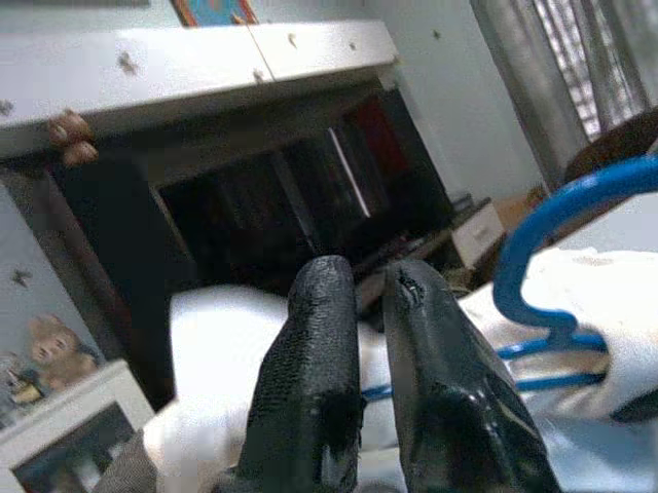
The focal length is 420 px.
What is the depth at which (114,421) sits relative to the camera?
1050 mm

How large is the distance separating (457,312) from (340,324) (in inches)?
0.79

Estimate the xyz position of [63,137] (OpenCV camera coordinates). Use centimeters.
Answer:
(-79.9, -32.3, 124.0)

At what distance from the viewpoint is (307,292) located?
79mm

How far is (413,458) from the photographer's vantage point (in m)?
0.064

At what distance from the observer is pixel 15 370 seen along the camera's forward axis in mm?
1144

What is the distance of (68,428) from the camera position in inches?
38.90

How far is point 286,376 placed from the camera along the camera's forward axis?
0.062 m

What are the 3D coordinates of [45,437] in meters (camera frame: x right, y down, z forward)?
(-0.661, 0.443, 0.964)

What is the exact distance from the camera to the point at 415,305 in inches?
2.87

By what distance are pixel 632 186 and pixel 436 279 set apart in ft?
0.223

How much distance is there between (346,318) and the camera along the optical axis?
7.2 cm

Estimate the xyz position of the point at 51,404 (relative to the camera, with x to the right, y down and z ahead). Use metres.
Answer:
(-0.668, 0.379, 0.995)

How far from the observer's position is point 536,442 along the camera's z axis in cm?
6.0
